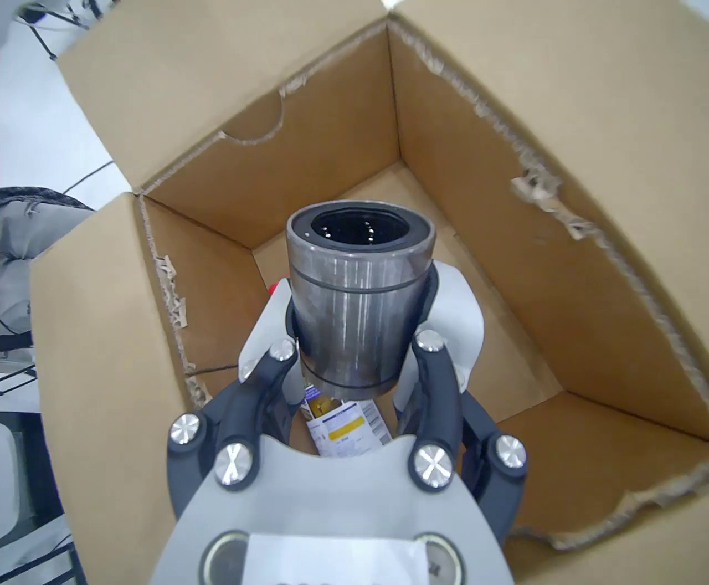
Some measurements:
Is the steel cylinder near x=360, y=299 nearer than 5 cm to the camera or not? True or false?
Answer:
False.
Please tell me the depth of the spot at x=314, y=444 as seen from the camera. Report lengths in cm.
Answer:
The depth is 23.3 cm.
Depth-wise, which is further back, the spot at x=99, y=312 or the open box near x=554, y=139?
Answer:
I'd go with the spot at x=99, y=312.
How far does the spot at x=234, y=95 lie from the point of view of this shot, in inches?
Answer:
The camera is 7.1 in from the spot at x=234, y=95.
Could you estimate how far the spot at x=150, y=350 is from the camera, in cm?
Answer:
That's 16.0 cm.
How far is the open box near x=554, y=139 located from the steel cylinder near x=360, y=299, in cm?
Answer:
Roughly 12.8 cm.
